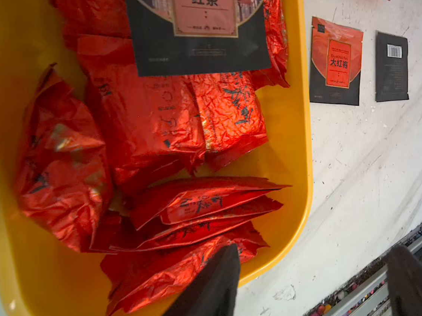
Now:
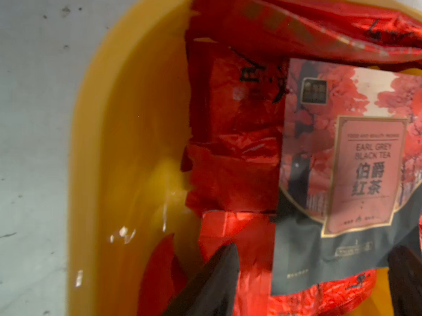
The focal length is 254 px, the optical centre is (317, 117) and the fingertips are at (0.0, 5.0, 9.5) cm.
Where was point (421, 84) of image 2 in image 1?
out of view
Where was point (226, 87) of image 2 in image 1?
out of view
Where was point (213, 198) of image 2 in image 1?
[82, 24]
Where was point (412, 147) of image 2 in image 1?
out of view
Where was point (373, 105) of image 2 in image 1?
out of view
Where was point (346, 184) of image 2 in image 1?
out of view
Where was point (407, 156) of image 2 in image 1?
out of view
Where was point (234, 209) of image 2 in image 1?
[103, 30]
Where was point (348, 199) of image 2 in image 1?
[190, 5]
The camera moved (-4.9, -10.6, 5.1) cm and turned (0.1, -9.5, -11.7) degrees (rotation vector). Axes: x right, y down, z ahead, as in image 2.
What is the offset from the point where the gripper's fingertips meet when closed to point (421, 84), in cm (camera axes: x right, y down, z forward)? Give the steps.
Match in image 1: out of view, so can't triangulate
Depth by eye ≈ 11.7 cm
Right of the camera = (x − centre x) × depth ÷ focal length = (421 − 317) × 11.7 ÷ 254 = 4.8 cm
Down from the camera = (y − centre y) × depth ÷ focal length = (84 − 117) × 11.7 ÷ 254 = -1.5 cm
Offset = (right, down, depth) − fingertips = (4.8, -1.5, 11.7) − (0.0, 5.0, 9.5) = (4.8, -6.5, 2.2) cm
Would the fingertips close on that exact spot? no
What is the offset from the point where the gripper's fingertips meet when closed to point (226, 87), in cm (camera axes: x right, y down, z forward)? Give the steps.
Match in image 1: out of view, so can't triangulate
Depth by eye ≈ 10.9 cm
Right of the camera = (x − centre x) × depth ÷ focal length = (226 − 317) × 10.9 ÷ 254 = -3.9 cm
Down from the camera = (y − centre y) × depth ÷ focal length = (87 − 117) × 10.9 ÷ 254 = -1.3 cm
Offset = (right, down, depth) − fingertips = (-3.9, -1.3, 10.9) − (0.0, 5.0, 9.5) = (-3.9, -6.3, 1.4) cm
Would the fingertips close on that exact spot? no
